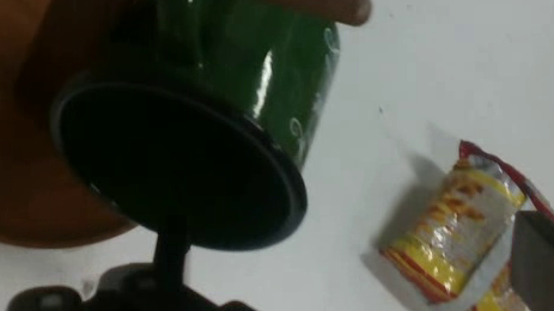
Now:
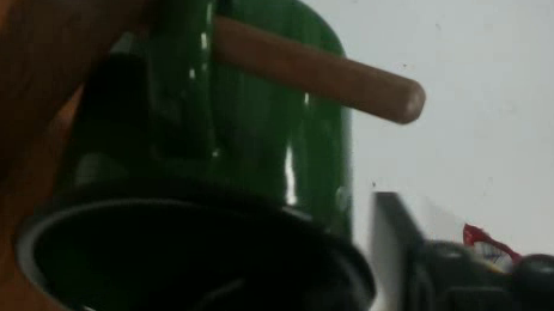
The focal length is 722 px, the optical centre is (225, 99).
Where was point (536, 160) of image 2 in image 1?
[533, 88]
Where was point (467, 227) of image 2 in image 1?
[462, 143]
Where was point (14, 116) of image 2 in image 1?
[74, 45]
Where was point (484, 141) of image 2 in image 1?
[483, 72]
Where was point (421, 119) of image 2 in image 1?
[424, 53]
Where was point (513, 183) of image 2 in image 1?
[511, 108]
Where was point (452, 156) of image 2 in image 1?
[453, 85]
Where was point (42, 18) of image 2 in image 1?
out of view
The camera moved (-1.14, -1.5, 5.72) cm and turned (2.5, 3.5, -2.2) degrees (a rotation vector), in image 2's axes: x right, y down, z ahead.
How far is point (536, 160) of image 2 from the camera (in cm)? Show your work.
In image 1: (533, 88)
Lens distortion: small
With the camera's turn undone = (533, 88) rotated by (-2.5, -3.5, 2.2) degrees = (482, 130)
Shift in x = 482 - 536 = -54 px
Pixels from centre = 482 - 225 = 257 px
Depth = (focal length * move right - pixels from centre * move ahead) / shift = (722 * (-1.14) - 257 * 5.72) / (-54) = (-823.08 - 1470.04) / (-54) = -2293.12 / (-54) = 42.5 cm
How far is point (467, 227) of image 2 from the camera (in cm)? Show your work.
In image 1: (462, 143)
Lens distortion: small
With the camera's turn undone = (462, 143) rotated by (-2.5, -3.5, 2.2) degrees = (412, 182)
Shift in x = 412 - 467 = -55 px
Pixels from centre = 412 - 225 = 187 px
Depth = (focal length * move right - pixels from centre * move ahead) / shift = (722 * (-1.14) - 187 * 5.72) / (-55) = (-823.08 - 1069.64) / (-55) = -1892.72 / (-55) = 34.4 cm
